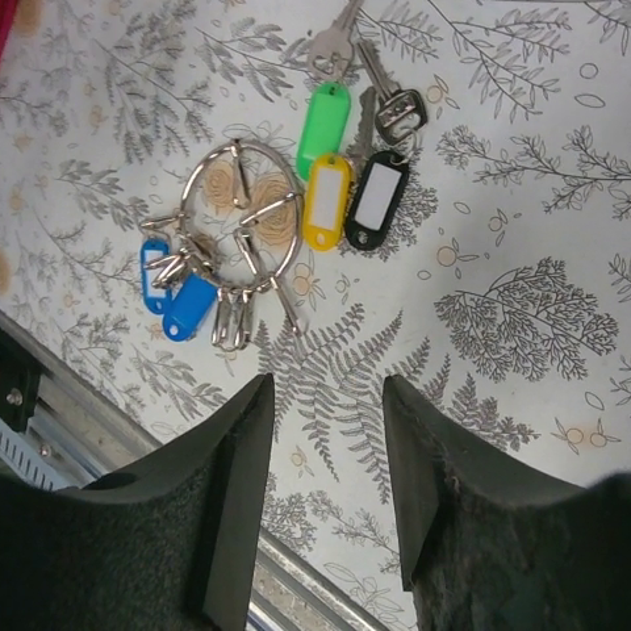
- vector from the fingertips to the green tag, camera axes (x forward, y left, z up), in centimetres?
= (10.3, 0.1, 12.2)
